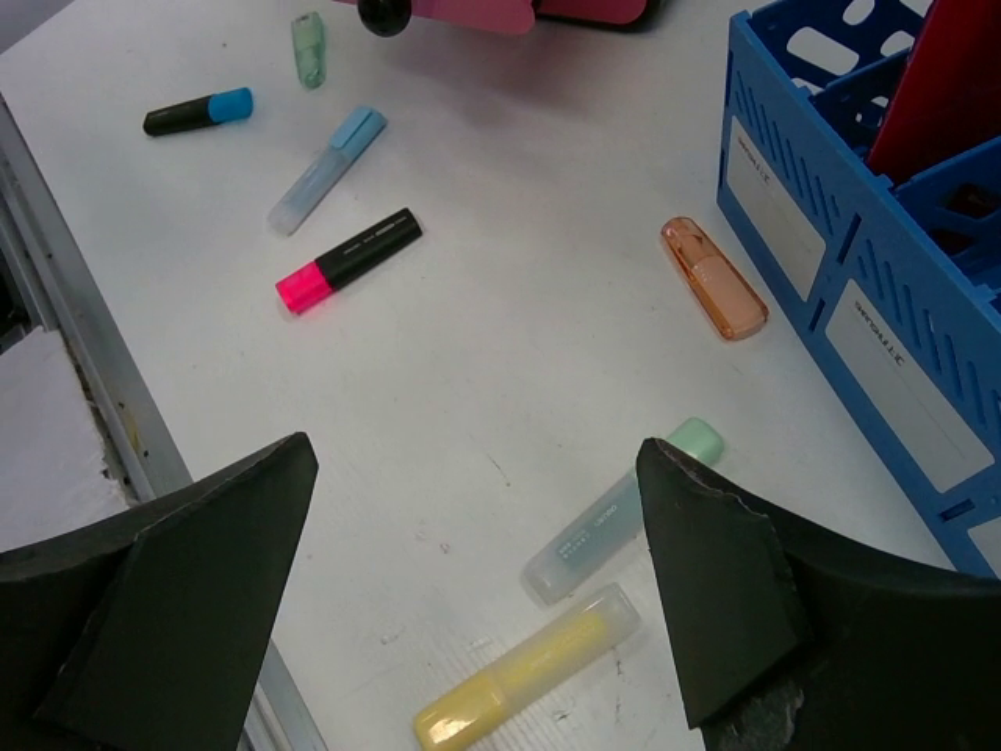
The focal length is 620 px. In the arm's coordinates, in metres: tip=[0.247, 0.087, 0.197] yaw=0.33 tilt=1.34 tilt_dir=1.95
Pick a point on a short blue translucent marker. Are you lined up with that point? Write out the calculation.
Short blue translucent marker: at (363, 124)
Spot straight below the gripper: (567, 567)
Error right in the picture ≈ -0.139 m
Error up in the picture ≈ 0.323 m
Picture right, in the arm's axes = (cos(yaw), sin(yaw)) = (cos(0.33), sin(0.33)) = (0.946, 0.324)
Picture up, in the arm's axes = (-sin(yaw), cos(yaw)) = (-0.324, 0.946)
Move = error right · picture right + error up · picture up = -0.139 · (0.946, 0.324) + 0.323 · (-0.324, 0.946) = (-0.236, 0.261) m
Target = tip + move = (0.247, 0.087) + (-0.236, 0.261) = (0.011, 0.348) m
Length of the move = √((-0.236)² + 0.261²) = 0.352 m
Lined up (within 0.02 m)? 0.352 ≥ 0.02, so no
